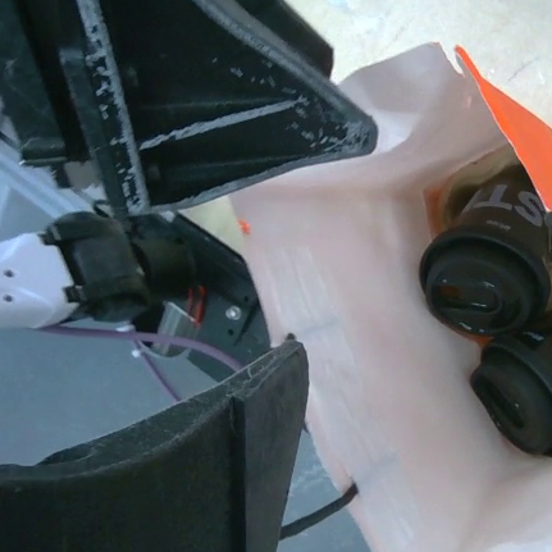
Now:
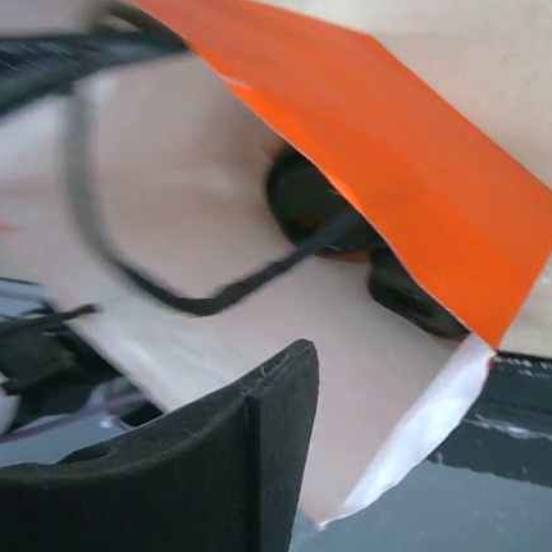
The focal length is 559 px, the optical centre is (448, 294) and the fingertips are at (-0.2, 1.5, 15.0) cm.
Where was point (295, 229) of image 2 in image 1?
[435, 294]
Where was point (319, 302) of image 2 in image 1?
[427, 362]
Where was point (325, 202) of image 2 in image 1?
[475, 290]
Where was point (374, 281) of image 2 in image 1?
[478, 370]
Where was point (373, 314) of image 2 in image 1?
[465, 401]
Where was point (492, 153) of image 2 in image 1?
out of view
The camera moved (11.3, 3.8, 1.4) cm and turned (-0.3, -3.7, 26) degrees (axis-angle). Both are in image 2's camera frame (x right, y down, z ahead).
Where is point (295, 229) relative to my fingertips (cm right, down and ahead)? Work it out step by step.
Same point in image 1: (435, 294)
Lens distortion: small
Without the rotation = (435, 294) rotated by (0.3, 3.7, -26) degrees = (471, 289)
Parallax in x = 471 − 295 = 176 px
Pixels from centre = 471 − 448 = 23 px
Depth = (focal length × move right − pixels from centre × move ahead) / parallax = (559 × 11.3 − 23 × 1.4) / 176 = (6316.7 − 32.2) / 176 = 6284.5 / 176 = 35.7 cm
Right of the camera = (x − centre x) × depth / focal length = (295 − 448) × 35.7 / 559 = -9.8 cm
Down from the camera = (y − centre y) × depth / focal length = (229 − 294) × 35.7 / 559 = -4.2 cm
Offset = (right, down, depth) − fingertips = (-9.8, -4.2, 35.7) − (-0.2, 1.5, 15.0) = (-9.6, -5.7, 20.7) cm
Would closing now pinch that exact spot? no
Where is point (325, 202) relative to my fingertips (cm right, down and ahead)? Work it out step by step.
Same point in image 1: (475, 290)
Lens distortion: small
Without the rotation = (475, 290) rotated by (0.3, 3.7, -26) degrees = (505, 268)
Parallax in x = 505 − 325 = 180 px
Pixels from centre = 505 − 448 = 57 px
Depth = (focal length × move right − pixels from centre × move ahead) / parallax = (559 × 11.3 − 57 × 1.4) / 180 = (6316.7 − 79.8) / 180 = 6236.9 / 180 = 34.6 cm
Right of the camera = (x − centre x) × depth / focal length = (325 − 448) × 34.6 / 559 = -7.6 cm
Down from the camera = (y − centre y) × depth / focal length = (202 − 294) × 34.6 / 559 = -5.7 cm
Offset = (right, down, depth) − fingertips = (-7.6, -5.7, 34.6) − (-0.2, 1.5, 15.0) = (-7.4, -7.2, 19.6) cm
Would closing now pinch that exact spot? no
